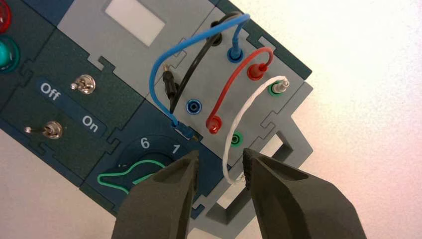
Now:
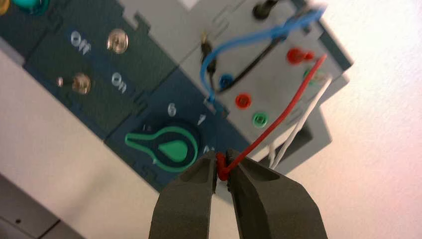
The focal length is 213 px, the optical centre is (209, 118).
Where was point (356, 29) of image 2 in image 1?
[315, 44]
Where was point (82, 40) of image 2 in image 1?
[52, 89]
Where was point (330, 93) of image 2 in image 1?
[298, 102]
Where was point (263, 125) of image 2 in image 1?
[238, 145]
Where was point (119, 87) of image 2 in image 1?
[90, 128]
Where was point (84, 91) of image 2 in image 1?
[56, 137]
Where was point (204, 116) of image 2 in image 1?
[178, 145]
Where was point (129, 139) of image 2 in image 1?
[101, 178]
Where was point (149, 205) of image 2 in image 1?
out of view
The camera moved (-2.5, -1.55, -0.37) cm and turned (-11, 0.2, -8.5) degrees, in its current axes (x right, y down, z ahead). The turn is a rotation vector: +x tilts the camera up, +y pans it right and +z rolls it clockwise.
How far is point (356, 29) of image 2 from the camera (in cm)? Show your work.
In image 1: (315, 44)
Lens distortion: small
Without the rotation = (315, 44) rotated by (11, -0.2, 8.5) degrees = (337, 13)
Shift in x = 337 - 356 = -19 px
Pixels from centre = 337 - 209 = 128 px
Depth = (focal length × move right - pixels from centre × move ahead) / shift = (213 × (-2.5) - 128 × (-0.37)) / (-19) = (-532.5 - (-47.36)) / (-19) = -485.14 / (-19) = 25.5 cm
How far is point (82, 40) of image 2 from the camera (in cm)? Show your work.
In image 1: (52, 89)
Lens distortion: small
Without the rotation = (52, 89) rotated by (11, -0.2, 8.5) degrees = (51, 21)
Shift in x = 51 - 82 = -31 px
Pixels from centre = 51 - 209 = -158 px
Depth = (focal length × move right - pixels from centre × move ahead) / shift = (213 × (-2.5) - (-158) × (-0.37)) / (-31) = (-532.5 - 58.46) / (-31) = -590.96 / (-31) = 19.1 cm
